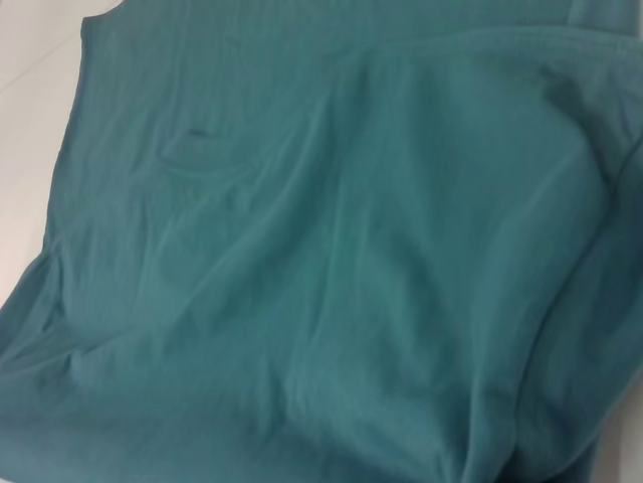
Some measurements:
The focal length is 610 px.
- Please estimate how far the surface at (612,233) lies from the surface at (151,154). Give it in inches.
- The estimated distance from the surface at (151,154) to the surface at (612,233) is 13.4 inches.
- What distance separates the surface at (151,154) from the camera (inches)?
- The surface at (151,154) sits 18.0 inches from the camera.
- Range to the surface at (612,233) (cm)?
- The surface at (612,233) lies at roughly 21.7 centimeters from the camera.
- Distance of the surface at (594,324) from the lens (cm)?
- Seen from the camera, the surface at (594,324) lies at a depth of 21.1 centimeters.
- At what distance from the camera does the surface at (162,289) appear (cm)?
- The range from the camera to the surface at (162,289) is 39.4 centimeters.
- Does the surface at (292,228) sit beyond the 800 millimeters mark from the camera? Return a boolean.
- False
